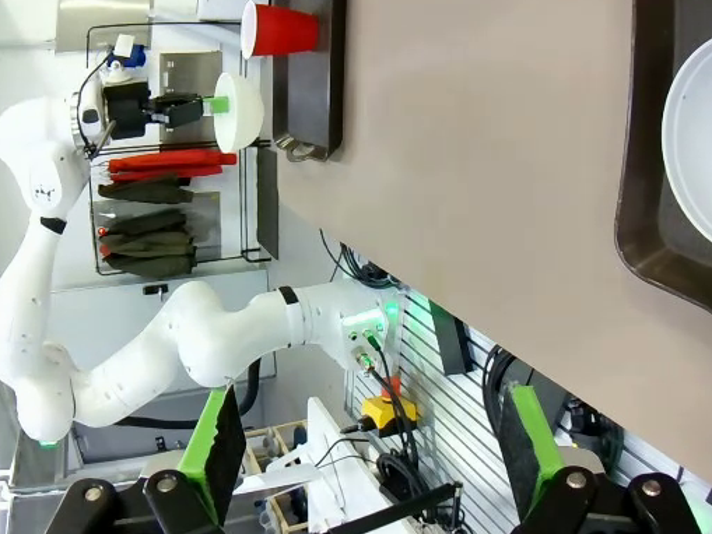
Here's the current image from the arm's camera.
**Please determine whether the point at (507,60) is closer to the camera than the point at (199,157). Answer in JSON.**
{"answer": true}

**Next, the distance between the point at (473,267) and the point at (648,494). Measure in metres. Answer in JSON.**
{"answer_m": 0.424}

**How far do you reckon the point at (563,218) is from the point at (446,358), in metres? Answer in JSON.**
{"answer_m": 0.444}

